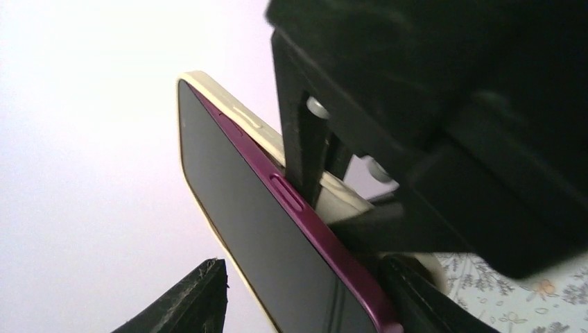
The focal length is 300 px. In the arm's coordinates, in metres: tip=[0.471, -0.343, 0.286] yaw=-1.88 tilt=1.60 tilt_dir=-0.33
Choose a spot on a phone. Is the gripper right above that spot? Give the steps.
Phone: at (319, 294)
Where the gripper would land: (317, 287)
Offset right in the image ≈ -0.001 m
Offset up in the image ≈ -0.001 m
Image right, in the arm's axes = (cos(yaw), sin(yaw)) = (cos(-1.88), sin(-1.88)) = (-0.304, -0.953)
Image up, in the arm's axes = (-sin(yaw), cos(yaw)) = (0.953, -0.304)
Move = offset right × image right + offset up × image up = -0.001 × (-0.304, -0.953) + (-0.001) × (0.953, -0.304) = (-0.001, 0.001) m
Target = tip + move = (0.471, -0.343) + (-0.001, 0.001) = (0.470, -0.342) m
Length of the move = √((-0.001)² + 0.001²) = 0.001 m
Lined up (within 0.02 m)? 0.001 < 0.02, so yes
